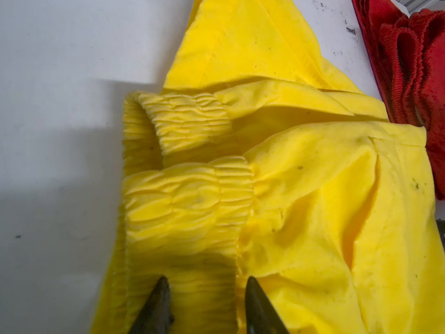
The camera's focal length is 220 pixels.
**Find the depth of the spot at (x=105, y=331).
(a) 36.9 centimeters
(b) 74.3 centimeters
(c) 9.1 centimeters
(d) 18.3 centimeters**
(c)

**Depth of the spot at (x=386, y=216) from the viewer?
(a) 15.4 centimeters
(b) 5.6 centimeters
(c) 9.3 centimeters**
(a)

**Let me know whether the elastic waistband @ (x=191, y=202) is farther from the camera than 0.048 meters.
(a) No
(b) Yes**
(b)

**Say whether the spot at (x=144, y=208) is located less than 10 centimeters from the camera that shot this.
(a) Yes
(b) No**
(a)

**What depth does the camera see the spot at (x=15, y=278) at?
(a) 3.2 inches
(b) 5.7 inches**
(a)

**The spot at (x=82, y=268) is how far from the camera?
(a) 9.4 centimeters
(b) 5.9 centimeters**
(a)

